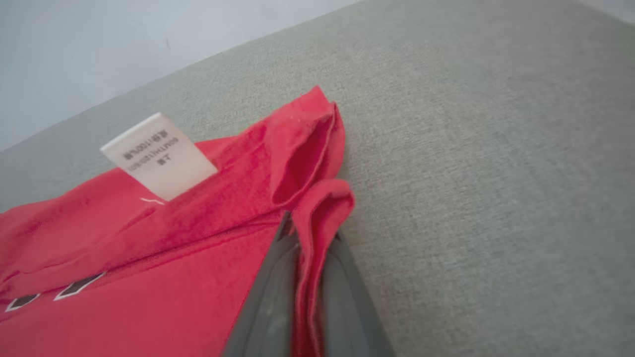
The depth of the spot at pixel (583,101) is 125 mm.
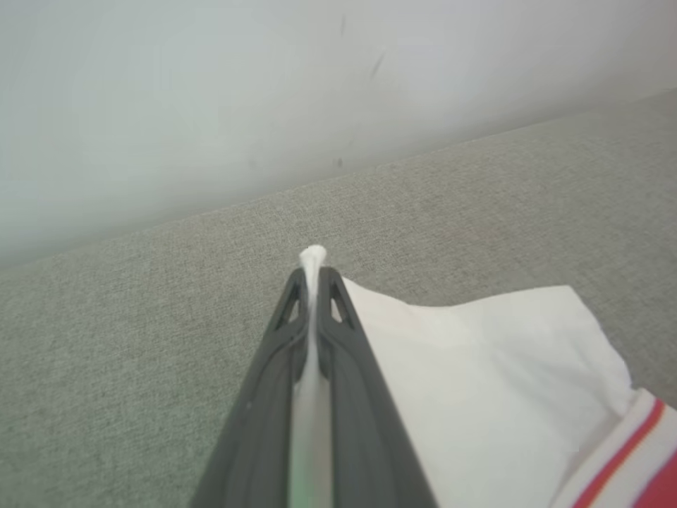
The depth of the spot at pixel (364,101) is 321 mm.
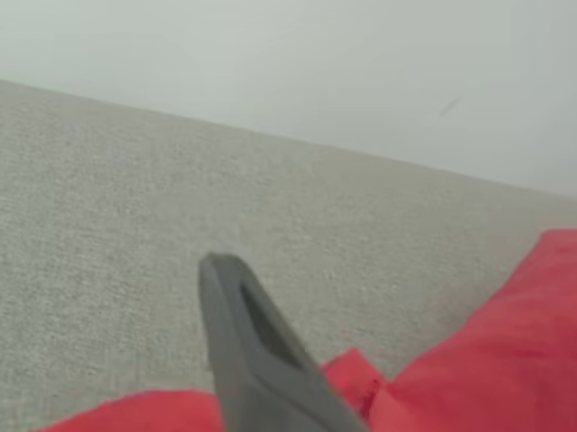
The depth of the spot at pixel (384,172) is 439 mm.
